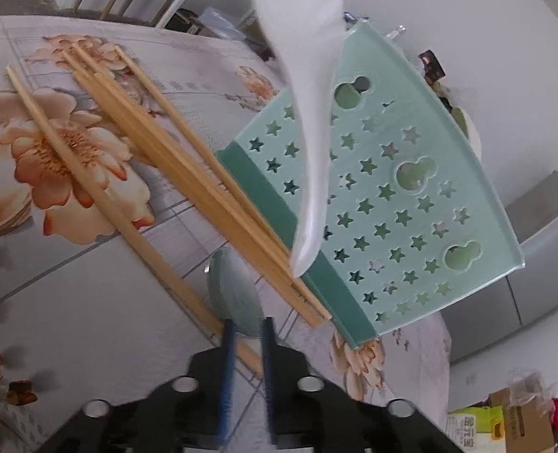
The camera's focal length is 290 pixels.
Which one is less deep in the scene, pixel <479, 331> or pixel <19, 132>?
Pixel <19, 132>.

Pixel <24, 101> closer than pixel <348, 414>?
No.

Less than 7 inches between the lens and pixel <130, 284>?
Yes.

What's the z-distance of pixel <180, 102> from the camera?
8 inches.

Depth of pixel <399, 82> from the viewer?
5 inches.

